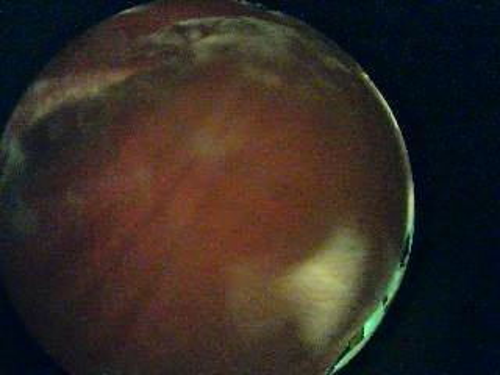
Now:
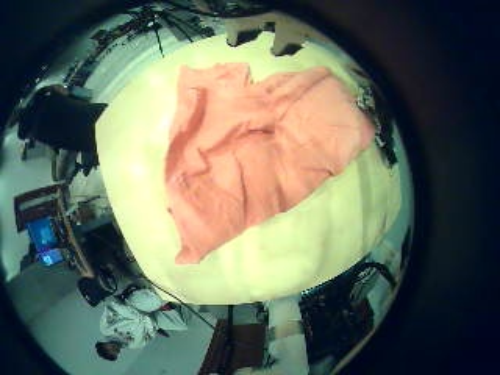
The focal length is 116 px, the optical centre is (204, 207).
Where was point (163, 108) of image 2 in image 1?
out of view
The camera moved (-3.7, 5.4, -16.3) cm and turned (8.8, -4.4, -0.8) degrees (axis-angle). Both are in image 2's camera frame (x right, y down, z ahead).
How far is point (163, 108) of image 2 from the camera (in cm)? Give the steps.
Match in image 1: out of view, so can't triangulate
Estimated depth ≈ 20.4 cm
